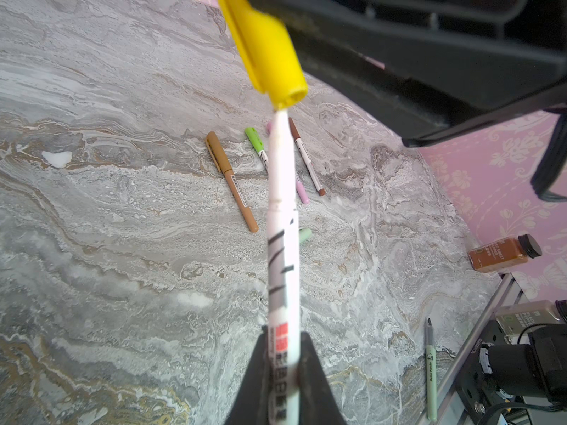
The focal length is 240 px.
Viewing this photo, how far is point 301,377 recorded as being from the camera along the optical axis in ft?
0.23

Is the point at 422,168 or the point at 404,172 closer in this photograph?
the point at 404,172

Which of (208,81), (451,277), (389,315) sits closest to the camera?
(389,315)

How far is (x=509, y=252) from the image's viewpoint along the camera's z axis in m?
0.46

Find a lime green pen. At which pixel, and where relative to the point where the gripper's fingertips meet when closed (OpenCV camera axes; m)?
[255,141], offset (-0.041, -0.147, 0.253)

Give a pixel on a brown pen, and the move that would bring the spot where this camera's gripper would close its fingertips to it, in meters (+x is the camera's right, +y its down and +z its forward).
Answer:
[304, 158], offset (0.035, -0.133, 0.295)

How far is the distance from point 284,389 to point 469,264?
1.974ft

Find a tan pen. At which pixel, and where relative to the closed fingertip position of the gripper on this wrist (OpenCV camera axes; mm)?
(230, 176), offset (-67, -92, 206)

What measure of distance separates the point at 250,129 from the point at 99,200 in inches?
8.06

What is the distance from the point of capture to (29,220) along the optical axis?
0.652ft

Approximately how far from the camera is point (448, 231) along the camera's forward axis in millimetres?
530

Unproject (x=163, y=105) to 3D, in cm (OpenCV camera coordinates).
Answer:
(-15.5, -12.9, 30.9)

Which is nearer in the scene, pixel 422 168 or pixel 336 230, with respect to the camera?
pixel 336 230

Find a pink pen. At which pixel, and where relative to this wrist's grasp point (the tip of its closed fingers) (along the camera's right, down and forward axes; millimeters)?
[303, 193], offset (29, -76, 259)

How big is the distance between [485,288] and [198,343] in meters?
0.58

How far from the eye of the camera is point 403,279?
39.0 centimetres

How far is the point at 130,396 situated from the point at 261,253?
160 mm

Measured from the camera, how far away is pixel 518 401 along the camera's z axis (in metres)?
0.37

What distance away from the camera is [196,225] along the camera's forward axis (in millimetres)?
263

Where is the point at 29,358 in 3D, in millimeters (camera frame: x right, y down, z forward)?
(-175, 94, 169)

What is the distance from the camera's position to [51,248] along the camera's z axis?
0.650 feet
